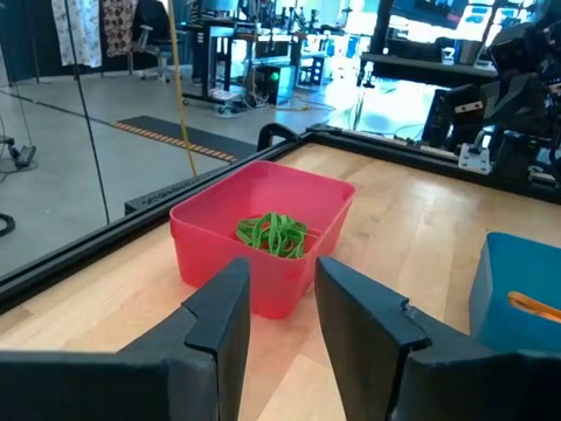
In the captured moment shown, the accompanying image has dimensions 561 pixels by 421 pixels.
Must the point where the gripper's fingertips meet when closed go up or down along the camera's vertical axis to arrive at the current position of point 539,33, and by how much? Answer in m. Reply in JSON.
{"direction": "up", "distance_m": 0.248}

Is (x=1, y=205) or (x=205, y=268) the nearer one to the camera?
(x=205, y=268)

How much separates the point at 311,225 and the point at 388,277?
0.110 metres

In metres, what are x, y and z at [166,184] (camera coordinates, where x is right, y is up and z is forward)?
(-0.788, 0.181, 2.559)

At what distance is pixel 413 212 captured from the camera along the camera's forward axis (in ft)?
1.795

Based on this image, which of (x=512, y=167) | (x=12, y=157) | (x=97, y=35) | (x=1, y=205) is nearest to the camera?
(x=512, y=167)

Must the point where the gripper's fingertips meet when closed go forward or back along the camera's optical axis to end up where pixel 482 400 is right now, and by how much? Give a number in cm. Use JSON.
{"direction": "back", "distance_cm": 6.6}

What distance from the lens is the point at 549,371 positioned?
3.6 cm

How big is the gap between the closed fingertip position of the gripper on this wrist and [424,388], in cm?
5.9

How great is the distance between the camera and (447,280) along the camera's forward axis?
403 millimetres

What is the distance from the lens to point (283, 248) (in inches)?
14.92

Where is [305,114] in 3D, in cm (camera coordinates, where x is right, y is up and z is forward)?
(29.6, 118.2, 470.7)

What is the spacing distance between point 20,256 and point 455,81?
1.911m

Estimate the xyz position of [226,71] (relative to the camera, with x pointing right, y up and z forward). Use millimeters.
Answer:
(-704, 1772, 4824)

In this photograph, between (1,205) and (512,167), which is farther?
(1,205)

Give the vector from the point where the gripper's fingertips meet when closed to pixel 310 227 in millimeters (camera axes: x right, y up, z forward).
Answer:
(33, 0, 346)

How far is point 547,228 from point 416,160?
0.242 meters

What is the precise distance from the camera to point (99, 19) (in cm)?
520.2

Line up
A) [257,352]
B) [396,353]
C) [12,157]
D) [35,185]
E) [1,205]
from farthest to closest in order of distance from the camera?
[12,157] → [35,185] → [1,205] → [257,352] → [396,353]

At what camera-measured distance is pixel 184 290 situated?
0.330m

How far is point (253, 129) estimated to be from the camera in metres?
4.048

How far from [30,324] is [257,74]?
16.060 ft

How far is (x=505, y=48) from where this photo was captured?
52.6 centimetres

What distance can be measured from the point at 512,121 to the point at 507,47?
9.6 cm

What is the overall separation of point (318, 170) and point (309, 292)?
0.330m

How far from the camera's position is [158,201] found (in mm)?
442

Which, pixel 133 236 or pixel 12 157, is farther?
pixel 12 157
